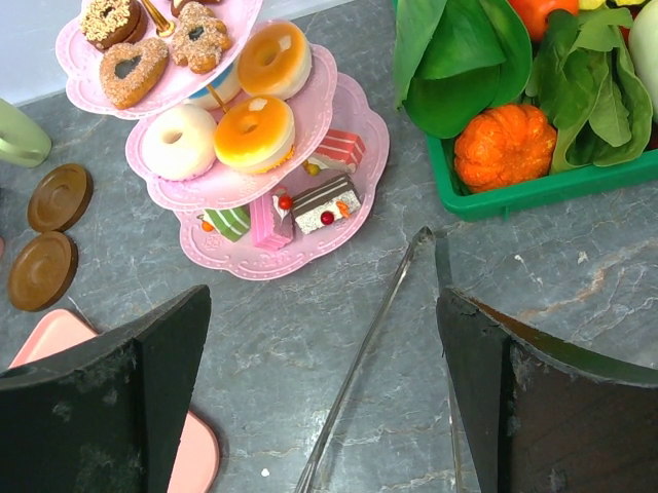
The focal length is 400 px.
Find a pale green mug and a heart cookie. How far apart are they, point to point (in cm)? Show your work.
Pale green mug: pixel (26, 144), depth ≈ 59.0 cm
Heart cookie: pixel (131, 67), depth ≈ 25.8 cm
Offset across the image ≈ 32.1 cm
Depth offset = 59.0 - 25.8 = 33.2 cm
Distance = √(offset across the image² + depth offset²) = √(32.1² + 33.2²) = 46.2 cm
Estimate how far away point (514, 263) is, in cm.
34.4
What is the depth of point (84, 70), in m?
0.276
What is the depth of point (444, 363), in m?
0.334
